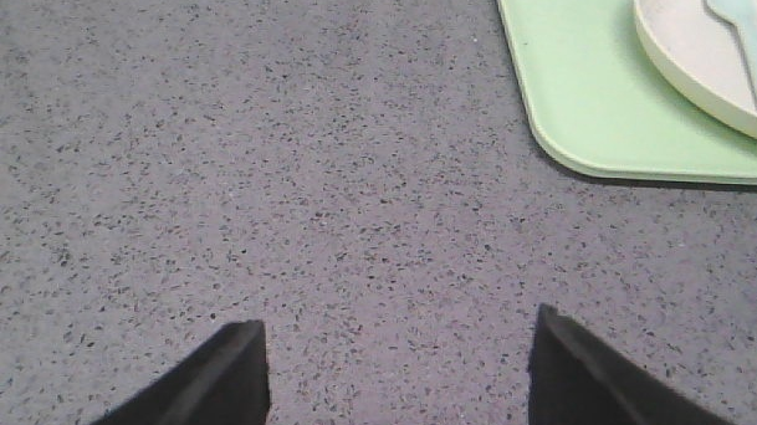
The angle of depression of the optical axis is 50 degrees.
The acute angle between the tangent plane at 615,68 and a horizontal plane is 0 degrees.
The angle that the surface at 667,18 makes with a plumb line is 75 degrees.
